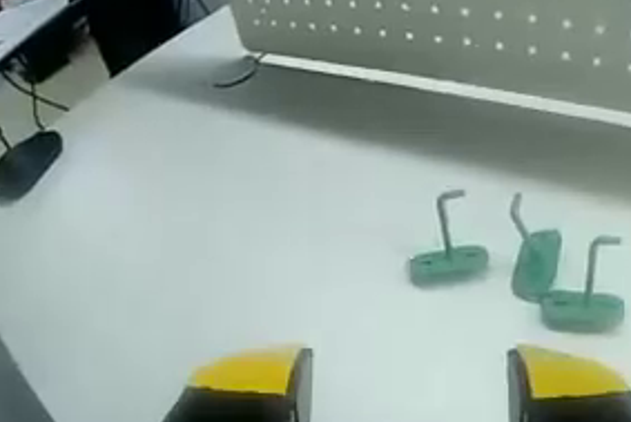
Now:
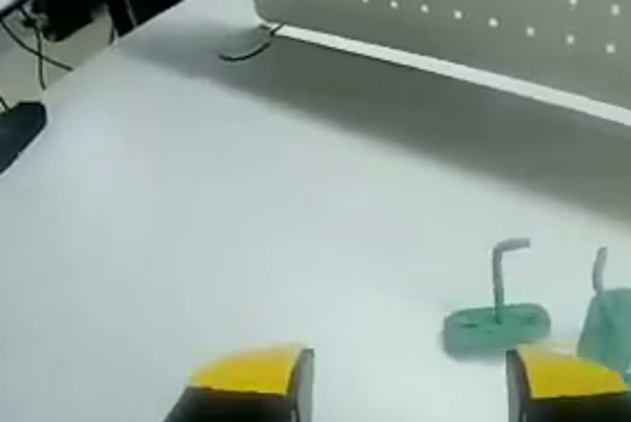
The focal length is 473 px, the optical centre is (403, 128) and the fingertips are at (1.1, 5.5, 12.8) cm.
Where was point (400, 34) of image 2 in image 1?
[366, 55]
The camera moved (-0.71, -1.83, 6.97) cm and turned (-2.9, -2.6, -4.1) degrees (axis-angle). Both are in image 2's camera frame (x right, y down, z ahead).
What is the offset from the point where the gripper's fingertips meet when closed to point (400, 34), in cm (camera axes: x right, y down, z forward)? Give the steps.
In image 1: (366, 55)
Lens distortion: small
Without the rotation = (366, 55) rotated by (2.9, 2.6, 4.1) degrees = (393, 29)
Disparity in x = 393 − 400 = -7 px, too small to triangulate
Depth by eye ≈ 34.7 cm
Right of the camera = (x − centre x) × depth / focal length = (400 − 403) × 34.7 / 473 = -0.2 cm
Down from the camera = (y − centre y) × depth / focal length = (34 − 128) × 34.7 / 473 = -6.9 cm
From the fingertips = (right, down, depth) − fingertips = (-0.2, -6.9, 34.7) − (1.1, 5.5, 12.8) = (-1.3, -12.4, 21.9) cm
Between the fingers? no
